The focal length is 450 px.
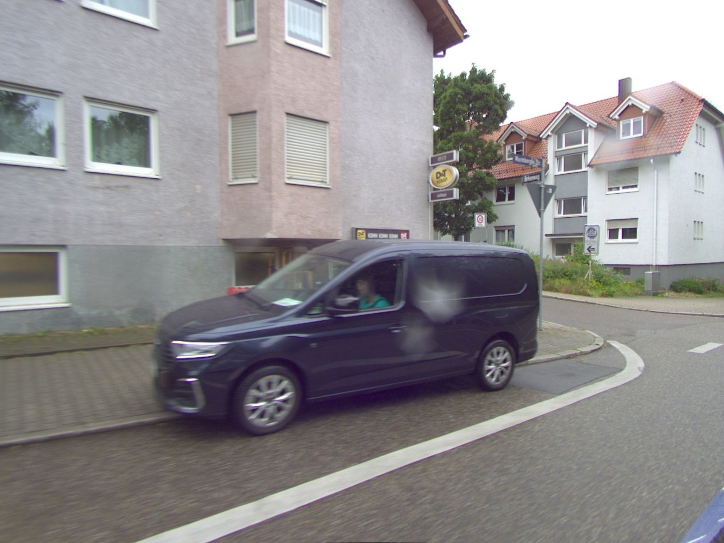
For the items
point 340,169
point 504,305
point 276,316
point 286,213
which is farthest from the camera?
point 340,169

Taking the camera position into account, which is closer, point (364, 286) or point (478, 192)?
point (364, 286)

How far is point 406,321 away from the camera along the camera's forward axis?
15.8ft

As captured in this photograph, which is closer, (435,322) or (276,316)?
(276,316)

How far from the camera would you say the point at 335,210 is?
1004 centimetres

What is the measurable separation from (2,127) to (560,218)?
2696cm

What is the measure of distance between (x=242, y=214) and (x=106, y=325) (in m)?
3.19

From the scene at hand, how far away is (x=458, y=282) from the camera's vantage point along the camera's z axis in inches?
204

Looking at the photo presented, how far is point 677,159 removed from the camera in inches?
895

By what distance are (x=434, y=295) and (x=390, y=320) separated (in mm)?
630

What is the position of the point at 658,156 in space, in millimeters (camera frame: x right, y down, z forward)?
(15488, -5772, 22866)

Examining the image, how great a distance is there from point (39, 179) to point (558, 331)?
10.3 metres

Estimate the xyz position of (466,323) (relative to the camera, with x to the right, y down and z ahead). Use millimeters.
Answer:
(1238, 590, 5266)

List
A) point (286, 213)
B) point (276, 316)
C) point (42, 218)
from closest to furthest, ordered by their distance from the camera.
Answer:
point (276, 316) → point (42, 218) → point (286, 213)

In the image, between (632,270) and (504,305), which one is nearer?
(504,305)

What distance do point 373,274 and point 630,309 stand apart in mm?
12596

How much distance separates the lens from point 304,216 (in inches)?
377

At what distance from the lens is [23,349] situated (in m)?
6.53

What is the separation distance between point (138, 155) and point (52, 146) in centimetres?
140

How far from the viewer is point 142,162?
909cm

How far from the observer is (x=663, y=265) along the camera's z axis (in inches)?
905

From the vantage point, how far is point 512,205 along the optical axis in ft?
97.8

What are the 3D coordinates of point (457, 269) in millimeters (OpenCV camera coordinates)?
(1131, -28, 5252)
